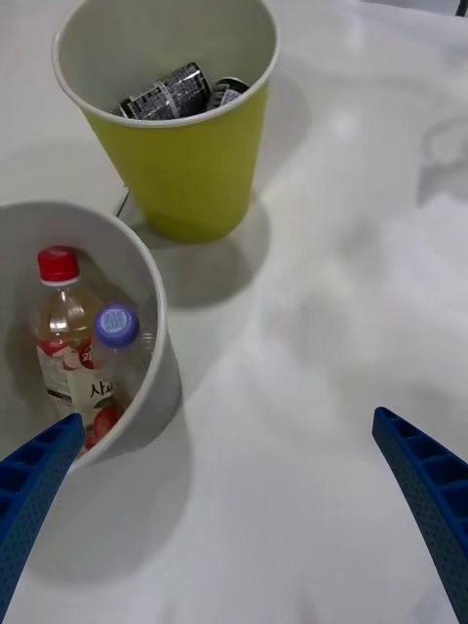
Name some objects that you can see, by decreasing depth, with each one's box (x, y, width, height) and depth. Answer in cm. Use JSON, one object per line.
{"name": "black can", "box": [119, 62, 92, 59], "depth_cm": 43.7}
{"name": "black can", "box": [207, 77, 42, 34], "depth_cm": 40.6}
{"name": "yellow-green bucket", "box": [53, 0, 226, 242], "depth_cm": 38.4}
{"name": "plastic bottle with red cap", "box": [33, 246, 88, 203], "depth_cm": 32.4}

